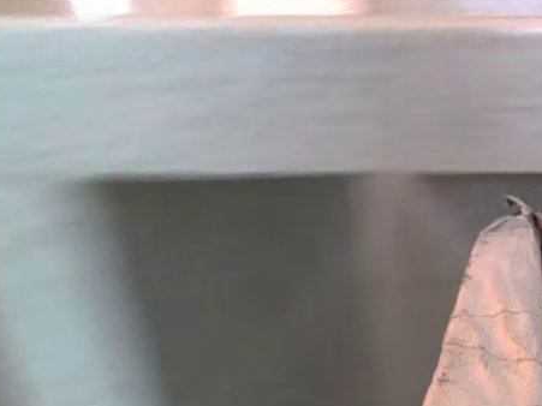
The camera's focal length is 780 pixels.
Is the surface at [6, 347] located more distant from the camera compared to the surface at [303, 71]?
yes
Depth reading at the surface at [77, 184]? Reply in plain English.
Roughly 20.9 cm from the viewpoint.
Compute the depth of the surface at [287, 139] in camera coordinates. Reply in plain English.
About 19.0 cm.
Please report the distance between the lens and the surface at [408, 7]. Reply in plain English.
About 18.4 cm from the camera.
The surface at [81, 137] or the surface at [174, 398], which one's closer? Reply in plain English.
The surface at [81, 137] is in front.
